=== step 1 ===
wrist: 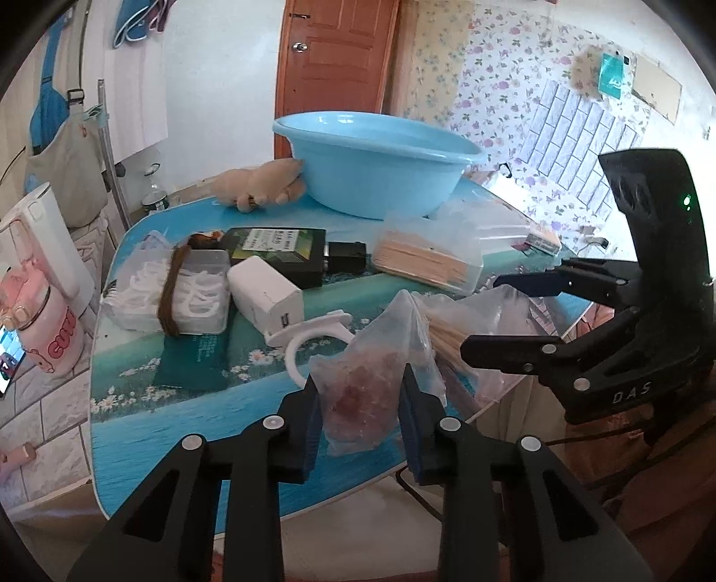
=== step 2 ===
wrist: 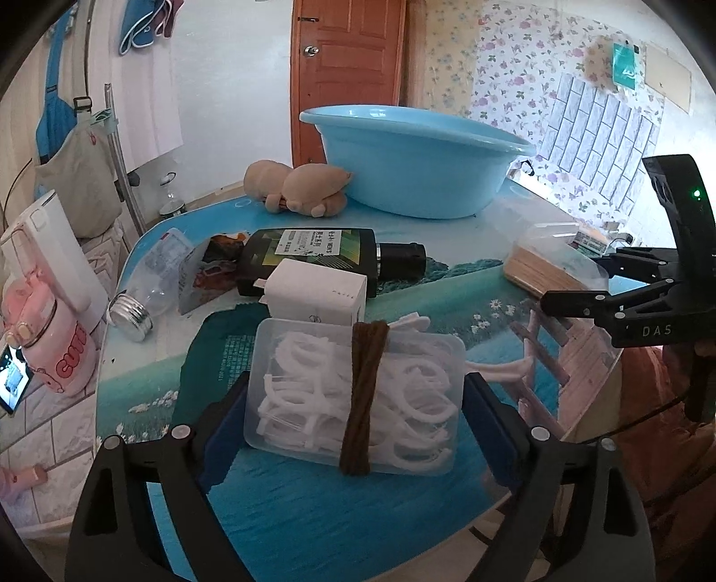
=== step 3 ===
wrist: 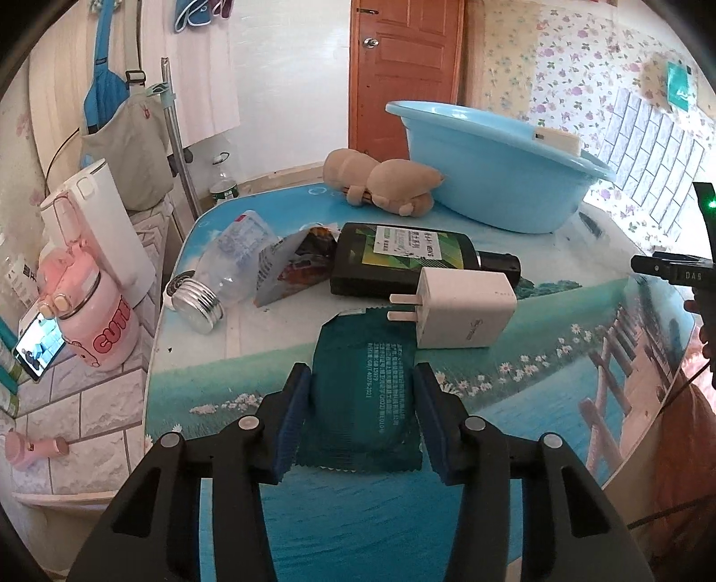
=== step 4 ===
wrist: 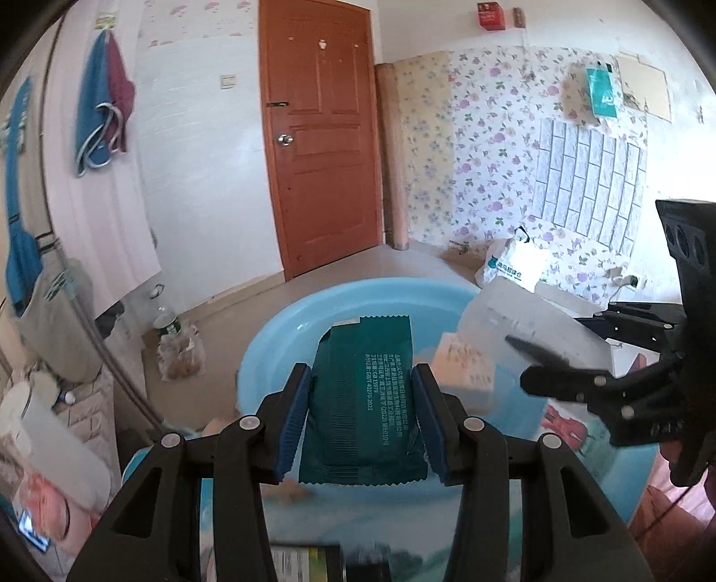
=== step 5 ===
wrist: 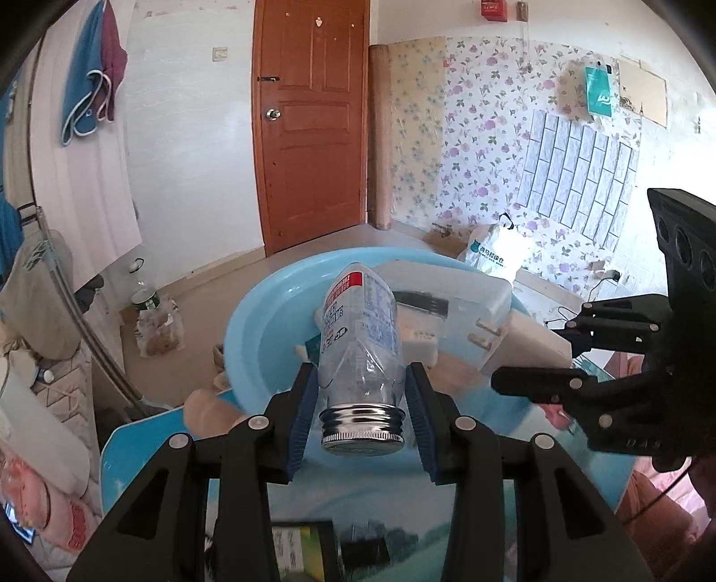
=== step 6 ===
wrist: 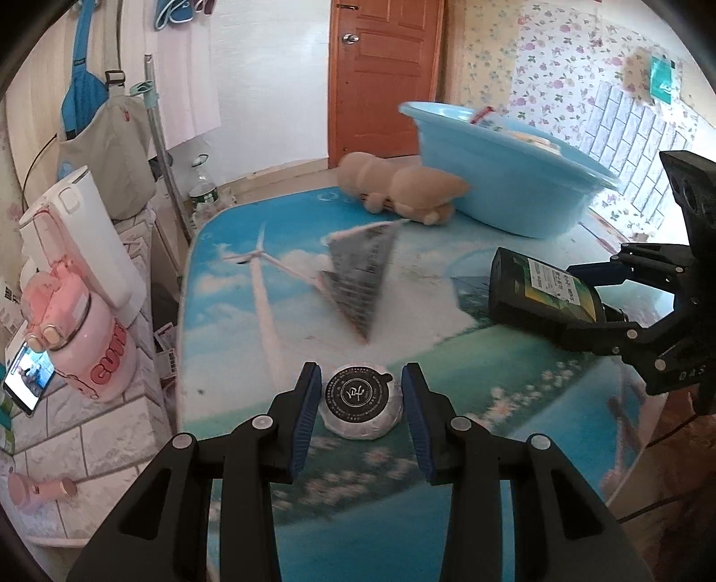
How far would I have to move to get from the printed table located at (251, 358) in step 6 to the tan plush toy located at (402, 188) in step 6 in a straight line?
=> about 6.3 inches
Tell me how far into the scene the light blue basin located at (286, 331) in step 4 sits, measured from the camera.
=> about 9.7 inches
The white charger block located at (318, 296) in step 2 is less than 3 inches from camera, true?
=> no
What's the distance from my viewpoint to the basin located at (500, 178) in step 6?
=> about 6.8 inches
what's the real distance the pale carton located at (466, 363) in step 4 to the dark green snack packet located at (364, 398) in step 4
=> about 3.4 inches
